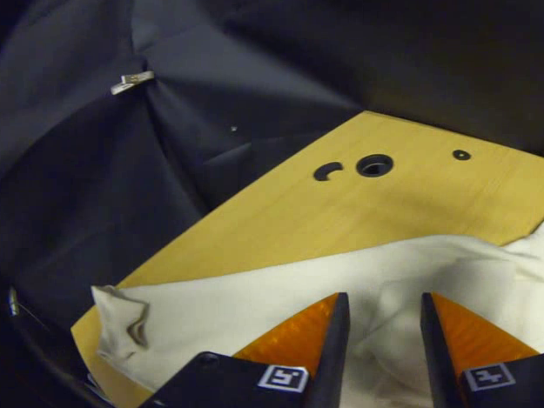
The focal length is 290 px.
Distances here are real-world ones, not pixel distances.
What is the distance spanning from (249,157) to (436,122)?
1.523 feet

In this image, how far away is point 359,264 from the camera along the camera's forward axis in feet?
0.890

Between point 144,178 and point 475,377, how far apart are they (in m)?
0.724

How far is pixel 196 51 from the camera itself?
541mm

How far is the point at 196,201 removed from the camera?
744 mm

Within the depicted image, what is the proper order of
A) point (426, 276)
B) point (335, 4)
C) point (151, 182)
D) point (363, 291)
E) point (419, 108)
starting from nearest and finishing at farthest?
point (426, 276)
point (363, 291)
point (335, 4)
point (419, 108)
point (151, 182)

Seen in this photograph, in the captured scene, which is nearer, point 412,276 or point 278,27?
point 412,276

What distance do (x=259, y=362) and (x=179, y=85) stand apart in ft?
2.225

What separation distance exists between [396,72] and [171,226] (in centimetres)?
65.8

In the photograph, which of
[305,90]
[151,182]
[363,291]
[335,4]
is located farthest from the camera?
[151,182]

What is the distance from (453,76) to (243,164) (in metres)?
0.555

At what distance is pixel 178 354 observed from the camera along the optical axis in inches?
10.72

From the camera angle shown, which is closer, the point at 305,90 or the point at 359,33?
the point at 359,33

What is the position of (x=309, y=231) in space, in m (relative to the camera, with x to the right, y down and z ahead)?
(0.045, 0.039, 0.345)

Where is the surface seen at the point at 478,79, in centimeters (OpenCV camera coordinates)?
(24.0, -17.7, 24.1)

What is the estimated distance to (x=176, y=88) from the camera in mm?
613

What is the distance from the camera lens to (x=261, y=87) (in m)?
0.574

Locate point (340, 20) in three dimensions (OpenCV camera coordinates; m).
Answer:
(0.073, -0.303, 0.321)

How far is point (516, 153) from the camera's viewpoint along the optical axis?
285 mm

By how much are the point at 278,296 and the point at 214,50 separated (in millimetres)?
563

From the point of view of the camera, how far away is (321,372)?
81 millimetres

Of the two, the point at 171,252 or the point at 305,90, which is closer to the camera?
the point at 171,252

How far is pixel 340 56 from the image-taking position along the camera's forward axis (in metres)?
0.402
